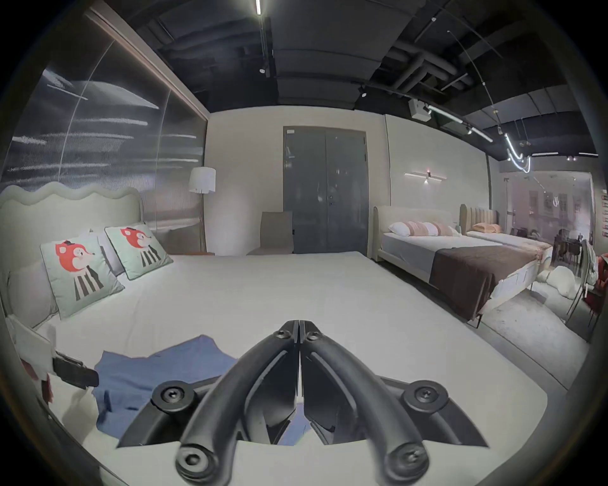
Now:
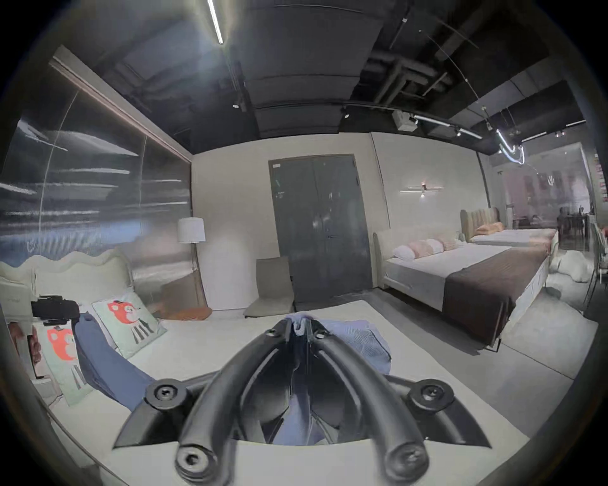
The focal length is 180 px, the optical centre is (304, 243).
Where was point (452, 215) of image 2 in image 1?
[452, 207]
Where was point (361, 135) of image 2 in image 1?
[375, 115]
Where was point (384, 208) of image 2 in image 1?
[388, 186]
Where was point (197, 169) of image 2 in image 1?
[212, 127]
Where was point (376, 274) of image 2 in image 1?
[371, 247]
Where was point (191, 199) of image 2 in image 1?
[203, 156]
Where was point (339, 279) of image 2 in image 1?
[336, 246]
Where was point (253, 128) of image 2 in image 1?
[274, 94]
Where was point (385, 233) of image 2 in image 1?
[385, 208]
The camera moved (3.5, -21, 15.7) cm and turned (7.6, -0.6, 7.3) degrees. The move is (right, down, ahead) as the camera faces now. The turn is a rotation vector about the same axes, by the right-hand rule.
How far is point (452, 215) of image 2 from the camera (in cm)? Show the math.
Same point in image 1: (452, 207)
Lens distortion: too large to triangulate
Depth by eye ≈ 294.6 cm
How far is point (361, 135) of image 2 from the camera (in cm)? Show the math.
Same point in image 1: (375, 115)
Lens distortion: too large to triangulate
Depth by eye ≈ 280.1 cm
